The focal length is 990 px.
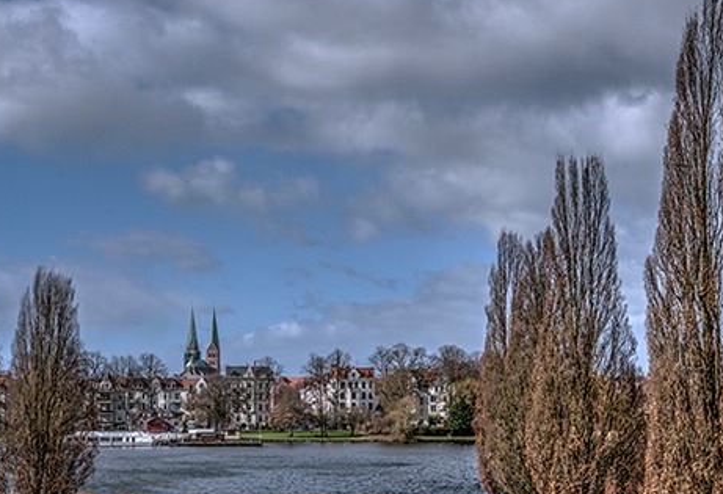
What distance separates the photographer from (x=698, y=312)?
26.1 m

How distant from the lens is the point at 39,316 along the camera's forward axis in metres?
48.0

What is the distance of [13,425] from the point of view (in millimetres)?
43607

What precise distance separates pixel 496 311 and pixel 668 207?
24.2m

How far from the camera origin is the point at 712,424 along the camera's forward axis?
82.5 feet

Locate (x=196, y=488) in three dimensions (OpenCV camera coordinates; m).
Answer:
(-12.01, 17.63, 69.94)

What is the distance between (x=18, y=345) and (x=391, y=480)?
1413 inches

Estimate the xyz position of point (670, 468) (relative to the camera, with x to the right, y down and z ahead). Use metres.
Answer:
(7.69, 5.60, 25.27)

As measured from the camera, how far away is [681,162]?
27119 mm

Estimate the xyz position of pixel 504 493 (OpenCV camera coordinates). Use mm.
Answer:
(6643, 11614, 46382)

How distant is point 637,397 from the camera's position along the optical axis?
37.4 m

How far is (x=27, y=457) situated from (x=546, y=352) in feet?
77.2

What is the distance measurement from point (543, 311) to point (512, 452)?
6485 millimetres

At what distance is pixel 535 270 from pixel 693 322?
65.1ft

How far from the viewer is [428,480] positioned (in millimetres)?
74014

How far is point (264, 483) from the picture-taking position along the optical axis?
7446cm

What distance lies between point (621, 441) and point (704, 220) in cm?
1200

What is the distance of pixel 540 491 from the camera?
3690 cm
